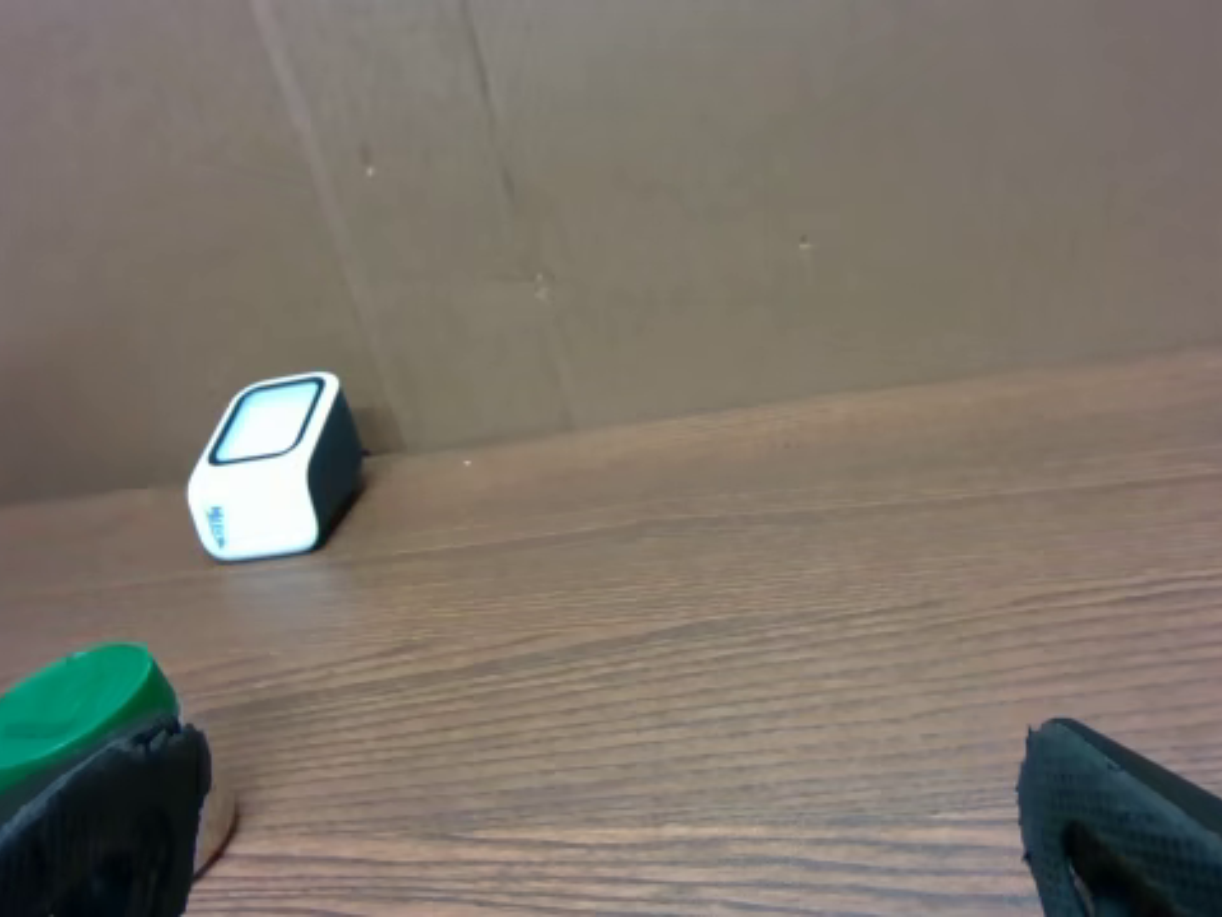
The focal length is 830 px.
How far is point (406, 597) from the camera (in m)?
0.485
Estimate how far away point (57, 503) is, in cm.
75.6
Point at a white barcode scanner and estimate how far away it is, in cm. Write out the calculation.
Position in the image: (276, 480)
Endpoints: (190, 481), (363, 453)
Size in pixels = √((363 − 190)² + (481 − 453)²) = 175 px
Physical size ≈ 12.1 cm
Depth = focal length × physical size ÷ size in pixels = 830 × 12.1 ÷ 175 = 57.4 cm
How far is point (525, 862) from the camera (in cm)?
30.4
